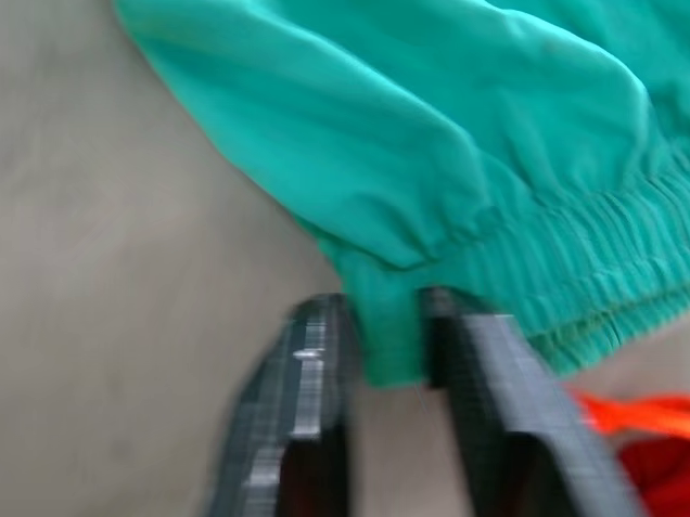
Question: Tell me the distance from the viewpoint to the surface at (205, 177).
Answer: 3.9 inches

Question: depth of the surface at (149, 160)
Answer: 3.9 inches

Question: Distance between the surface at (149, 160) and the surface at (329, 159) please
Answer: 1.7 inches

